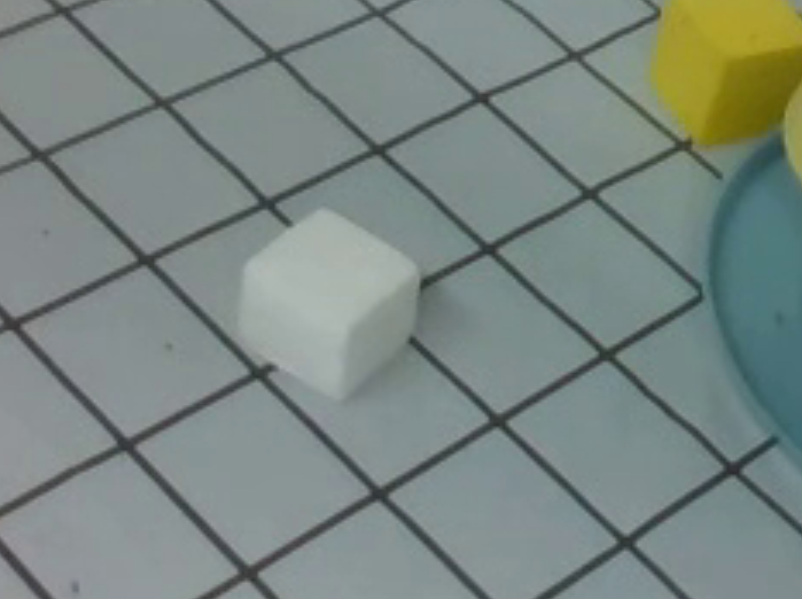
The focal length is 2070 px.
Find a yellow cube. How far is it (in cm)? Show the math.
Location: (731, 56)
Opposite edges: (668, 104), (790, 4)
Size in pixels = √((790 - 668)² + (104 - 4)²) = 158 px
True size ≈ 4.7 cm
Depth = focal length · true size / size in pixels = 2070 · 4.7 / 158 = 61.6 cm
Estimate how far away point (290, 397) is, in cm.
52.2
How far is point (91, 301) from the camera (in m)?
0.532
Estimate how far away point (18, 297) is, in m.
0.528
